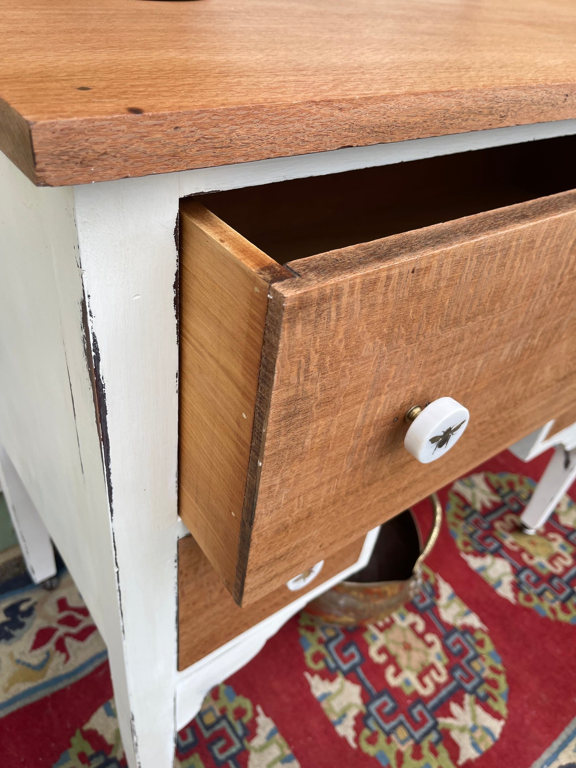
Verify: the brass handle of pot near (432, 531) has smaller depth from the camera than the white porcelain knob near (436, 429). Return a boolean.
False

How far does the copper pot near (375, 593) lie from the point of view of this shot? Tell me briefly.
Approximately 0.95 m.

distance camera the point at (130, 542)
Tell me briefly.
It's 0.48 m away.

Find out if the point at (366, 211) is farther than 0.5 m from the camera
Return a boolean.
True

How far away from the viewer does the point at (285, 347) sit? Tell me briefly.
The depth is 0.36 m.

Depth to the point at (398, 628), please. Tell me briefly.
Close to 1.02 m.

